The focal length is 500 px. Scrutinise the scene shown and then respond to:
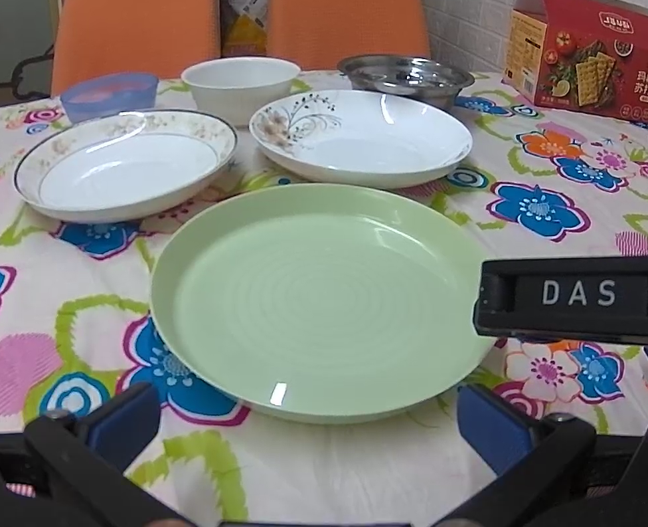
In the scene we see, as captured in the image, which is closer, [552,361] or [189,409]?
[189,409]

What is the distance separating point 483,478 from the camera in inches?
7.07

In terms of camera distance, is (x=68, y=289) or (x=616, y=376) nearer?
(x=616, y=376)

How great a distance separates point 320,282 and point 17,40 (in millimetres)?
1546

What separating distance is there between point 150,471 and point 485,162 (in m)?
0.366

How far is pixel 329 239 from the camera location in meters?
0.310

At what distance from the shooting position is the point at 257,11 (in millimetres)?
1243

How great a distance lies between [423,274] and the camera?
0.935ft

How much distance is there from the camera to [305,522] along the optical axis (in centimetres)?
16.3

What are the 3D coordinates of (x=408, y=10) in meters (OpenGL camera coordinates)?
(0.195, 0.579, -1.018)

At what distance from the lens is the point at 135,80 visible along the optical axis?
46.9 centimetres

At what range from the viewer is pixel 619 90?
21.73 inches

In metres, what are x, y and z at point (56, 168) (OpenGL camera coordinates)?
(-0.218, 0.078, -0.357)

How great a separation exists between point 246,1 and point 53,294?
4.011 ft

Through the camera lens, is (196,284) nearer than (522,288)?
No

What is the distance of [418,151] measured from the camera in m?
0.420

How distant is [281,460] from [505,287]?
0.113 metres
